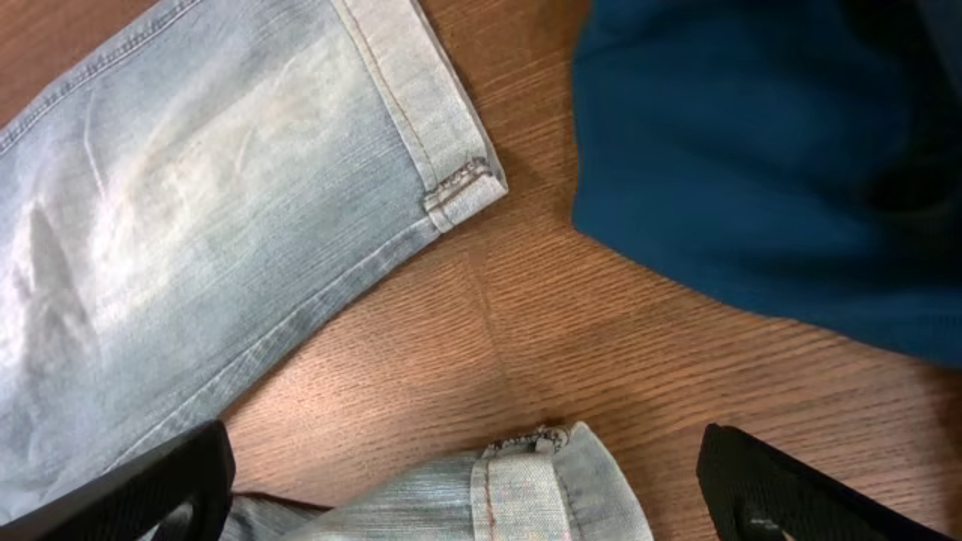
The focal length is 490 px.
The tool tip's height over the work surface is 0.12 m.
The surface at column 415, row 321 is 0.00 m above the work surface.
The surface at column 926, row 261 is 0.02 m above the work surface.
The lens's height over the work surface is 0.21 m.
